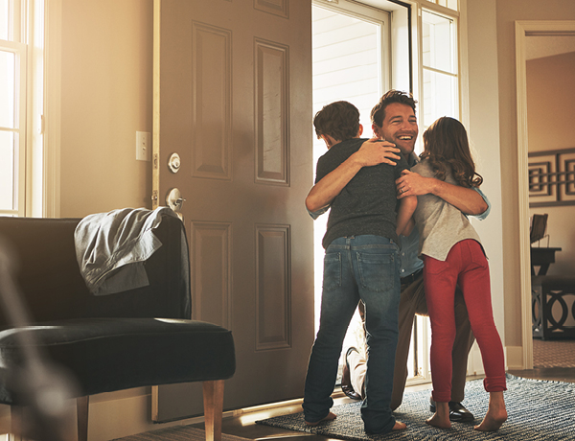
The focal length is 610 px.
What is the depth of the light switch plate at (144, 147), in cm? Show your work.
Endpoints: (143, 131), (143, 161)
True size: about 12.7 cm
Apparent size = 161 - 131 = 30 px
Distance = focal length * true size / apparent size = 610 * 12.7 / 30 = 258.2 cm
